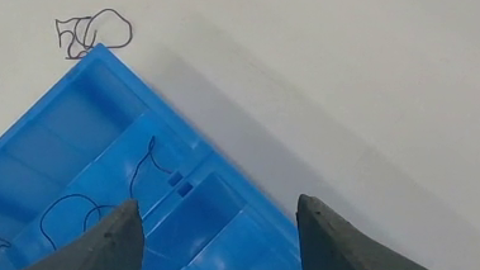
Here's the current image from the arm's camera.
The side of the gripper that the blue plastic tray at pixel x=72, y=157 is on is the left.
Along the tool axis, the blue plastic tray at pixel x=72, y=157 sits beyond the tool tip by 223 millimeters.
